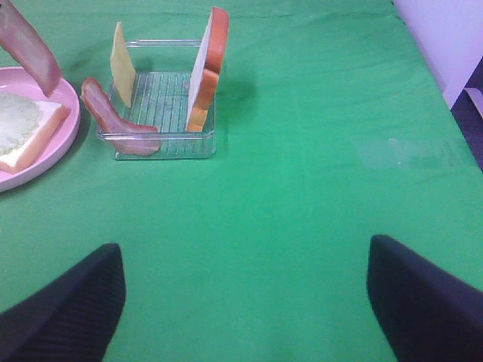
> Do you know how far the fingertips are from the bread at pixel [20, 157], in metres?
About 0.399 m.
